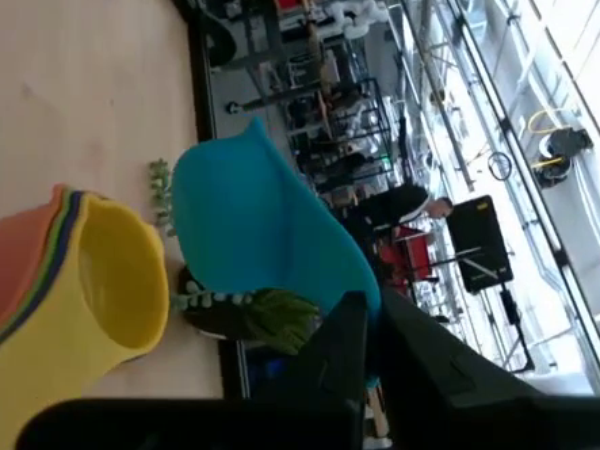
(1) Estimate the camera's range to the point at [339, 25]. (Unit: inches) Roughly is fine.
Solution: 127
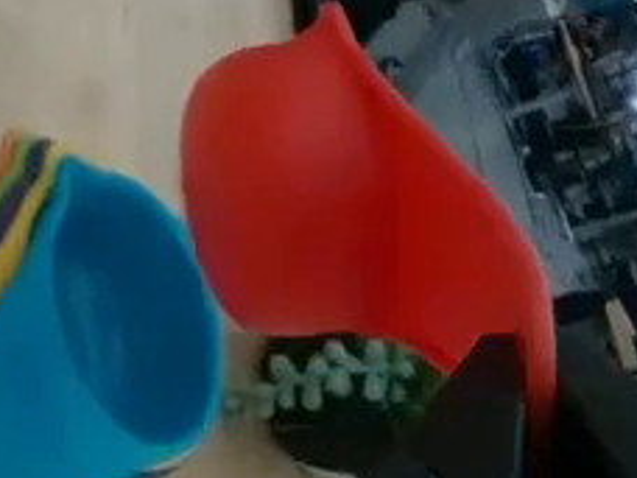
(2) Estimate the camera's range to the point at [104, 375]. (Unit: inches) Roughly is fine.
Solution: 8
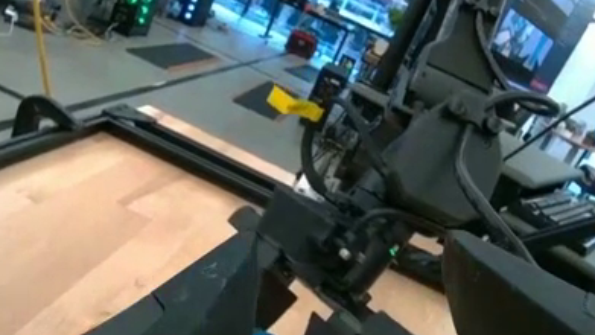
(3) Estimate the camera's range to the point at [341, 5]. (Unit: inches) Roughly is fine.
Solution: 202
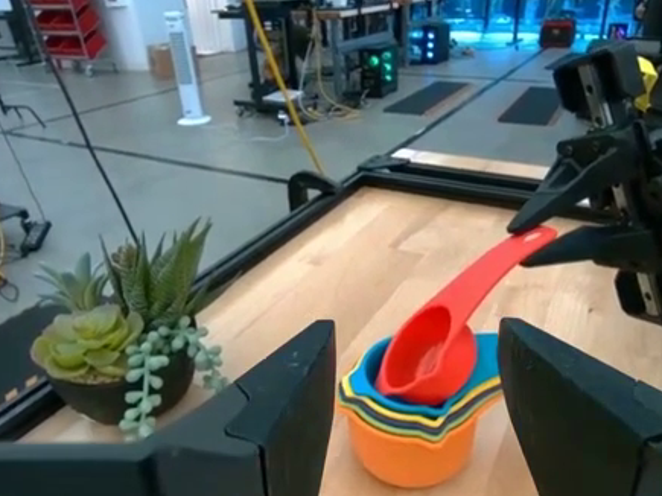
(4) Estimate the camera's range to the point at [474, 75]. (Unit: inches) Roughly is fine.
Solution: 207
